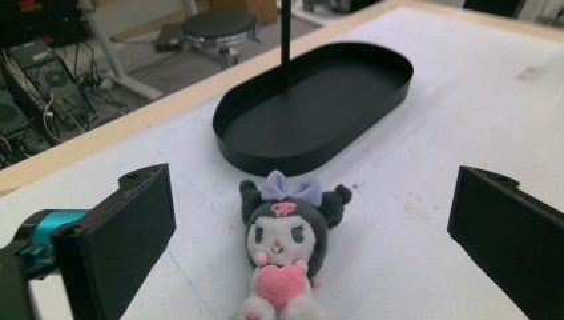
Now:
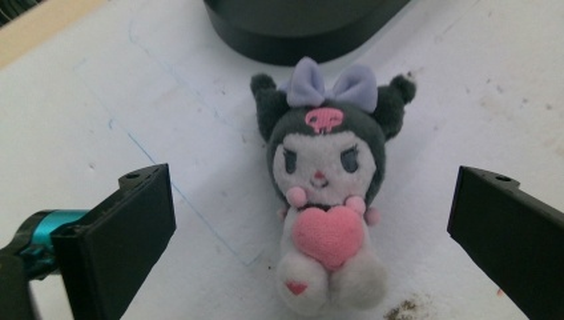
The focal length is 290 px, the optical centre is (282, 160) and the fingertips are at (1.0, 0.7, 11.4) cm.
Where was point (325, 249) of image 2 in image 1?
[275, 290]
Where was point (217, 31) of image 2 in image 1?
[221, 151]
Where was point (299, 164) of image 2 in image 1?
[264, 236]
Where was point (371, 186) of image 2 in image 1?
[314, 255]
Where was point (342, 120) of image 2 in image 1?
[294, 209]
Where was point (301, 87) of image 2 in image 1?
[271, 187]
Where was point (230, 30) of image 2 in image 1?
[230, 151]
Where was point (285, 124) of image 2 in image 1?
[258, 211]
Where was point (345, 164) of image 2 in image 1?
[294, 237]
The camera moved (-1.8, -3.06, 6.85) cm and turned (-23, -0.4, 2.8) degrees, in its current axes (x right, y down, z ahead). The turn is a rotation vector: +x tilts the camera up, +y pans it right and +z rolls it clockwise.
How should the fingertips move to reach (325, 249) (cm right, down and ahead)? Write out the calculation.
In image 1: (275, 290)
Lens distortion: small
Without the rotation = (275, 290) rotated by (23, 0.4, -2.8) degrees = (281, 166)
Disparity in y = 166 − 249 = -83 px
Pixels from centre = 166 − 160 = 6 px
Depth = (focal length × move down − pixels from centre × move ahead) ÷ disparity = (290 × (-3.06) − 6 × 6.85) ÷ (-83) = (-887.4 − 41.1) ÷ (-83) = -928.5 ÷ (-83) = 11.2 cm
Right of the camera = (x − centre x) × depth ÷ focal length = (325 − 282) × 11.2 ÷ 290 = 1.7 cm
Down from the camera = (y − centre y) × depth ÷ focal length = (249 − 160) × 11.2 ÷ 290 = 3.4 cm
From the fingertips = (right, down, depth) − fingertips = (1.7, 3.4, 11.2) − (1.0, 0.7, 11.4) = (0.7, 2.7, -0.2) cm
Is that point where the fingertips would close? no
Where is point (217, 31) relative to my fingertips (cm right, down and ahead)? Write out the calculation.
In image 1: (221, 151)
Lens distortion: small
Without the rotation = (221, 151) rotated by (23, 0.4, -2.8) degrees = (214, 30)
Disparity in x = 214 − 217 = -3 px, too small to triangulate
Depth by eye ≈ 22.3 cm
Right of the camera = (x − centre x) × depth ÷ focal length = (217 − 282) × 22.3 ÷ 290 = -5.0 cm
Down from the camera = (y − centre y) × depth ÷ focal length = (31 − 160) × 22.3 ÷ 290 = -9.9 cm
From the fingertips = (right, down, depth) − fingertips = (-5.0, -9.9, 22.3) − (1.0, 0.7, 11.4) = (-6.0, -10.6, 10.9) cm
Is that point where the fingertips would close? no
